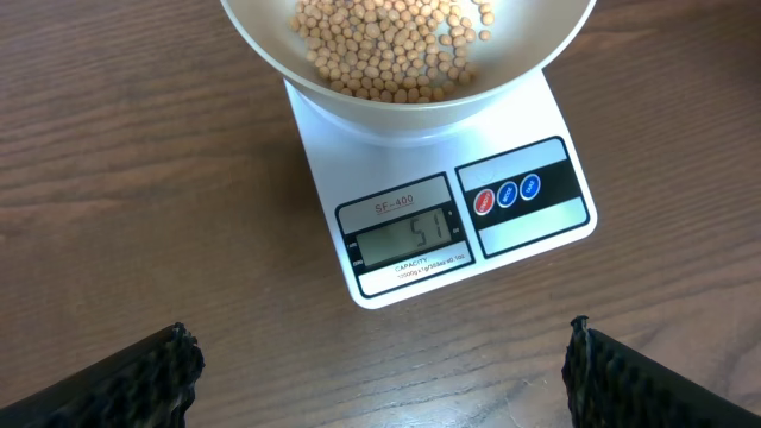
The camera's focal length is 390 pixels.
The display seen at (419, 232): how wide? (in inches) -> 0.8 inches
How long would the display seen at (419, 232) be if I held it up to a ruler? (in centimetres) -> 5.1 centimetres
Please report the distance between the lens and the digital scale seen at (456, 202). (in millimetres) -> 222 millimetres
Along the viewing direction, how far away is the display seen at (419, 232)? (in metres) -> 0.220 metres
